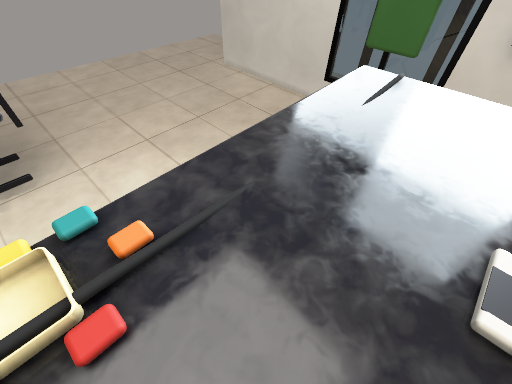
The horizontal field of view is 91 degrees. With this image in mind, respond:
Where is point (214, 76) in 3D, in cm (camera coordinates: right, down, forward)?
(-42.8, -119.0, 258.6)

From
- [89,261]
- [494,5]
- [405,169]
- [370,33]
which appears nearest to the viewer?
[89,261]

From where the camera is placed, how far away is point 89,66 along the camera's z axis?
2.693 meters

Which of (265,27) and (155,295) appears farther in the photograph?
(265,27)

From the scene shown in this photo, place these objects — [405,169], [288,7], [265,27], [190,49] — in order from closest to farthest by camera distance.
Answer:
[405,169] < [288,7] < [265,27] < [190,49]

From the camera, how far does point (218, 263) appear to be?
32.1 cm

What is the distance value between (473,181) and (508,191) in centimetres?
5.2

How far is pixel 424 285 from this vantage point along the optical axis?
307mm

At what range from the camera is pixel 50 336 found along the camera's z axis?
247 mm

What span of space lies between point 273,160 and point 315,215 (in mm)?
142

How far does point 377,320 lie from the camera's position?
0.911 feet

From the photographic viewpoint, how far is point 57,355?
0.248 metres

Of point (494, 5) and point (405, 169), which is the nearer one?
point (405, 169)

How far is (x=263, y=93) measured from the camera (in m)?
2.338

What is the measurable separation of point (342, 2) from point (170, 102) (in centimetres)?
150.7

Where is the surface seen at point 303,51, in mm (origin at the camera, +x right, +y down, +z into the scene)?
(402, -1188, 2123)

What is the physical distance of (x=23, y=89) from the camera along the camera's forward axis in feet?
7.473

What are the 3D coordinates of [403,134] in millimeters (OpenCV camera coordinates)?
(319, -124, 543)

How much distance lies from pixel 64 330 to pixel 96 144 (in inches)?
70.27

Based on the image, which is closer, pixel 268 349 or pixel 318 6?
pixel 268 349

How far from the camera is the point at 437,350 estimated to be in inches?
10.18

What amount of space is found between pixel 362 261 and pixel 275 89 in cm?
233.8

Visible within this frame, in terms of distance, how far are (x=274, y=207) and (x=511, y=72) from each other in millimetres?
1801
